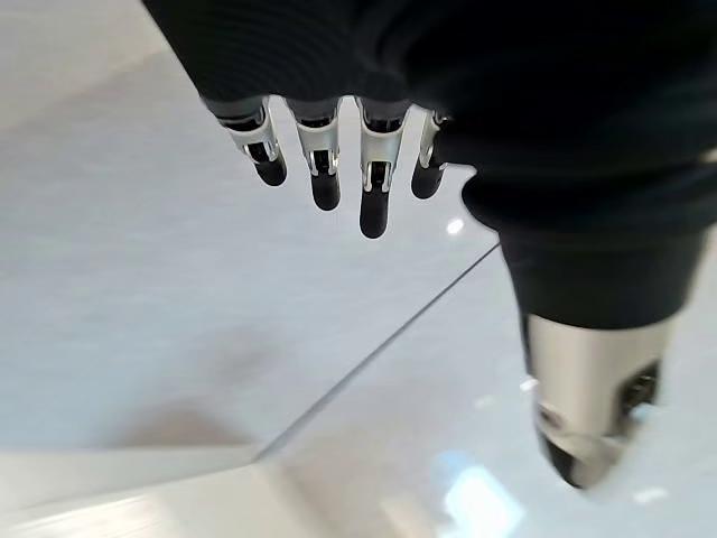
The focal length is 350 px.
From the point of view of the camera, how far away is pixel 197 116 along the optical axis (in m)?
0.89

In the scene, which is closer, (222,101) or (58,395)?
(222,101)

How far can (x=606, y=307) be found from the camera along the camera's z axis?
63 millimetres

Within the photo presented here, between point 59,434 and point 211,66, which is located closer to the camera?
point 211,66

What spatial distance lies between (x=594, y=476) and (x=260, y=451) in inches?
22.37

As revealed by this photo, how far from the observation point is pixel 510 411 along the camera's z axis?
2.034 feet

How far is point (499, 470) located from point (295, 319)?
44.0 centimetres

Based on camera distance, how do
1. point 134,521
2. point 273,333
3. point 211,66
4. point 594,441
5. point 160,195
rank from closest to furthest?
point 211,66, point 594,441, point 134,521, point 273,333, point 160,195

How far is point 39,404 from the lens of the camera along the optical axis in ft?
1.95

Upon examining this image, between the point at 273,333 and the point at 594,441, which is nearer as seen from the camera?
the point at 594,441

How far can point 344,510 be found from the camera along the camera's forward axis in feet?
1.80

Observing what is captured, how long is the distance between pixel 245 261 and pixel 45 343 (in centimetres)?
37.7

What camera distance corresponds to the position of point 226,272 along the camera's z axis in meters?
0.71

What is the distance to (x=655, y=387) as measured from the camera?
72 millimetres

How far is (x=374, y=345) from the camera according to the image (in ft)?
2.17

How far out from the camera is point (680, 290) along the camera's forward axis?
0.06 meters

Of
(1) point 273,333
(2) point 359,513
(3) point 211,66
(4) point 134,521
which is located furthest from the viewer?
(1) point 273,333

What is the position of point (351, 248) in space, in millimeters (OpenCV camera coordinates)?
(-31, -86, 746)

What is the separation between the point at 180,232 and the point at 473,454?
71.5cm

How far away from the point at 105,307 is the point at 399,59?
0.80 m

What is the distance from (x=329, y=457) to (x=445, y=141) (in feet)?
1.98

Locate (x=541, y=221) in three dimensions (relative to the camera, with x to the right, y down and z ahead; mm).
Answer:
(30, -11, 60)

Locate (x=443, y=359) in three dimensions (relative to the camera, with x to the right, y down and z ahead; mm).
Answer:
(143, 131, 649)
